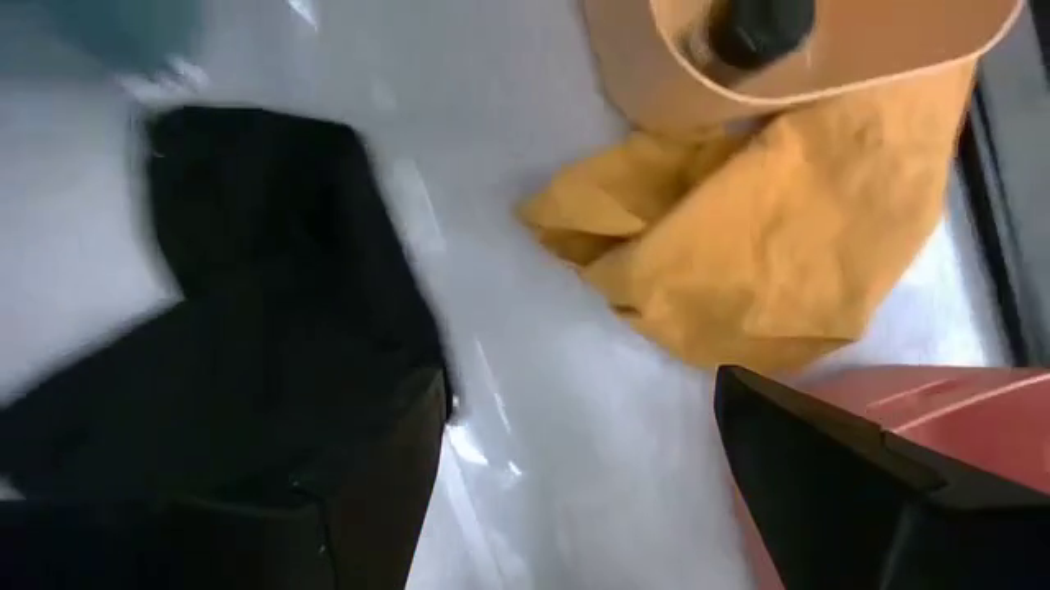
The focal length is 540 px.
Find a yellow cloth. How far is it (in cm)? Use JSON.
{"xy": [742, 238], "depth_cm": 31.4}
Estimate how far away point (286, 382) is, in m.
0.28
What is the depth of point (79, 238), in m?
0.29
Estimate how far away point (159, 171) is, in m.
0.28
